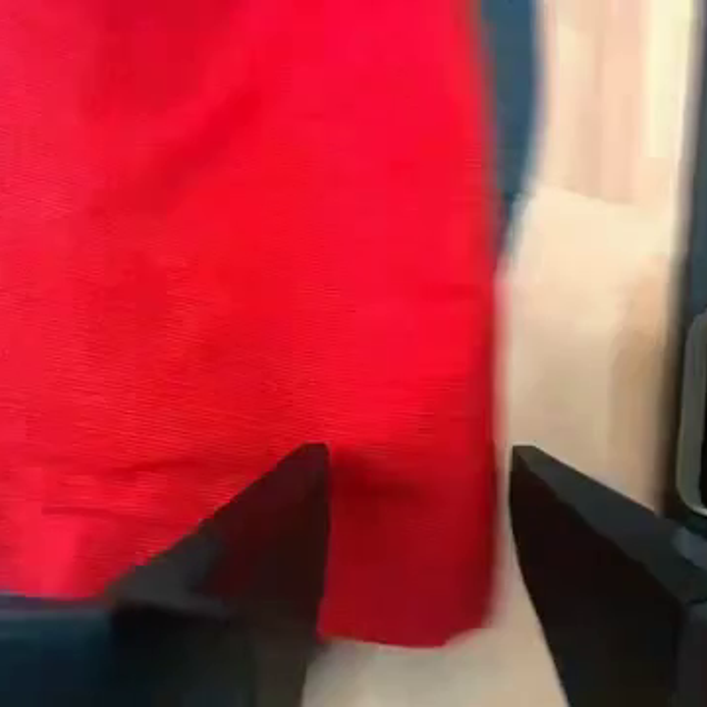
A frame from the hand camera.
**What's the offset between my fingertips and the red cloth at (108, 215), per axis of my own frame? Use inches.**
2.1 inches left, 1.6 inches up, 0.6 inches forward

